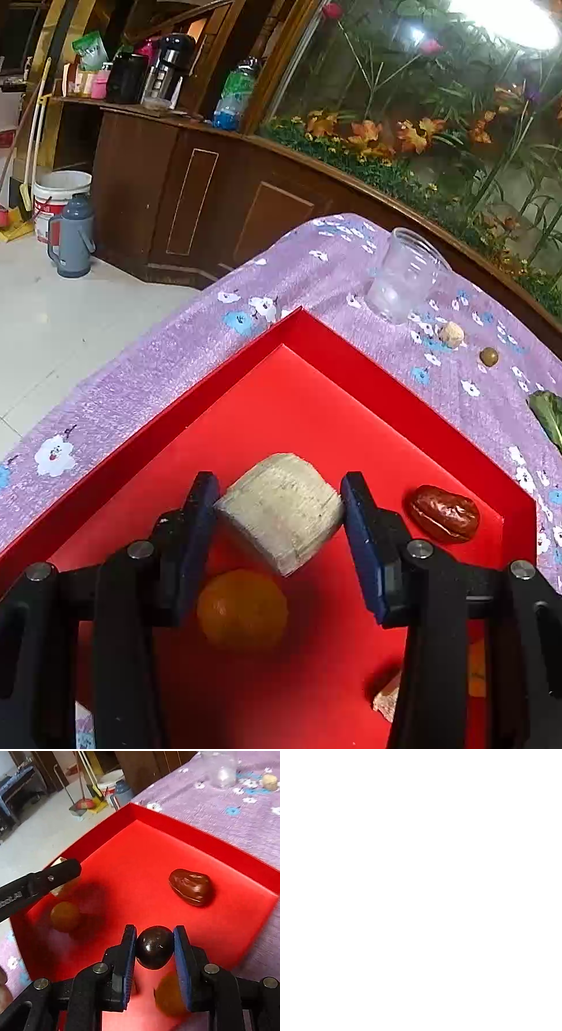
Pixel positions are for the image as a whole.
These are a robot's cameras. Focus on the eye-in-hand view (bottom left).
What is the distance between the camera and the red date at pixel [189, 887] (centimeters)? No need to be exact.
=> 17 cm.
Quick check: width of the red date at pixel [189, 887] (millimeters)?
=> 29 mm.
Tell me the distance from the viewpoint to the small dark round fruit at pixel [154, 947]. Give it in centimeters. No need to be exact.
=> 11 cm.
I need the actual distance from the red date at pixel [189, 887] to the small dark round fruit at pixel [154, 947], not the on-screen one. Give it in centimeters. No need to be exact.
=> 8 cm.
